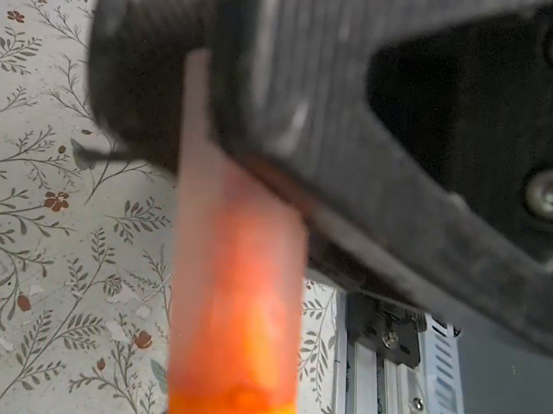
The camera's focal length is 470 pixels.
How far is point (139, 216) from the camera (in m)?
0.38
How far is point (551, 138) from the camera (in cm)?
7.2
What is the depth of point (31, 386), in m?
0.27
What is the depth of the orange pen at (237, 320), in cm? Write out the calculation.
Actual size ≈ 1.4 cm
Edge pixels: (170, 317), (300, 323)
Size in pixels = sqrt((300 - 170)^2 + (323 - 317)^2) = 130 px
Distance from the camera = focal length * actual size / size in pixels = 470 * 1.4 / 130 = 5.1 cm
